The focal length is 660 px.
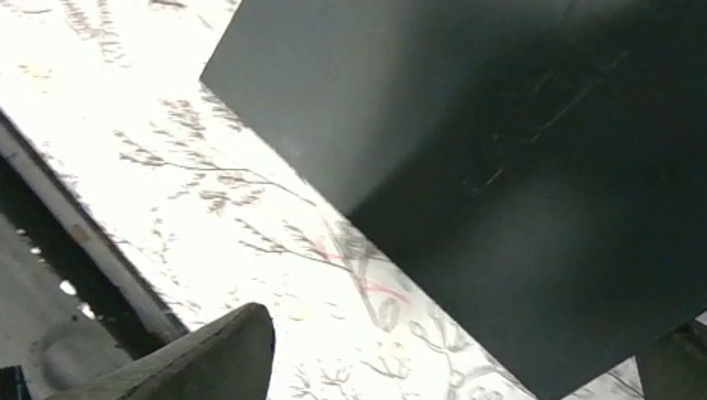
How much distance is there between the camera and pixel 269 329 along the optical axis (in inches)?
5.96

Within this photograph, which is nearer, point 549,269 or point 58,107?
point 549,269

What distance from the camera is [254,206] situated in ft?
0.60

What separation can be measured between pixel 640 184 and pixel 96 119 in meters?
0.15

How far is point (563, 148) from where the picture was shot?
10.5cm

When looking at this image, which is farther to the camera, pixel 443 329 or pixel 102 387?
pixel 443 329

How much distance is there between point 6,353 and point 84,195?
9.8 centimetres

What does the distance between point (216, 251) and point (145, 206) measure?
25 millimetres

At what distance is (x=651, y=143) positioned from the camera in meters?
0.10

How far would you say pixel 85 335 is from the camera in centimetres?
24.4

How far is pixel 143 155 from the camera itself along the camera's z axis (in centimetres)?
19.3

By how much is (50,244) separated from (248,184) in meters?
0.09

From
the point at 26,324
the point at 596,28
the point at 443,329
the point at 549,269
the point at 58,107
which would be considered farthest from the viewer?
the point at 26,324

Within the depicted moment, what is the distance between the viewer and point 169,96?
17.9cm

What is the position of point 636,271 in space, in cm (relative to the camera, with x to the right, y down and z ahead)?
(4.9, 1.2, 10.8)

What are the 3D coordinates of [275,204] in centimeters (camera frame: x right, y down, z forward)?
(-2.0, 0.1, 17.9)

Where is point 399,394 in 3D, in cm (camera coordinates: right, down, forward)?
(1.4, 5.7, 19.0)

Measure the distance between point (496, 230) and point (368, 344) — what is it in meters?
0.08

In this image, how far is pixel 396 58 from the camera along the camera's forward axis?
4.48 inches

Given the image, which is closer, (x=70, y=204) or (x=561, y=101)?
(x=561, y=101)

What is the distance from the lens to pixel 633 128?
98 millimetres

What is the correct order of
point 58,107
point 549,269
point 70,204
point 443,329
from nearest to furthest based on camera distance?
point 549,269 < point 443,329 < point 58,107 < point 70,204

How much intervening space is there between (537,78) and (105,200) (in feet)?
0.49
